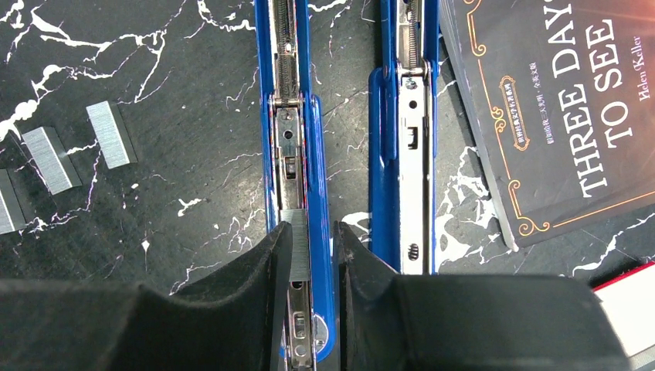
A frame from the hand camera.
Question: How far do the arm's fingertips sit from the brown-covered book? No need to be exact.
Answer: 15 cm

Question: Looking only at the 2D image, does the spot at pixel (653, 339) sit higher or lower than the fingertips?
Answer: lower

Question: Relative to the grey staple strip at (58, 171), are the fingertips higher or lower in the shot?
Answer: lower

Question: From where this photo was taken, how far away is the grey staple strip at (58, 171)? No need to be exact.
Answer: 18 cm

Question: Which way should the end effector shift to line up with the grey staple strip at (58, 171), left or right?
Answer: left

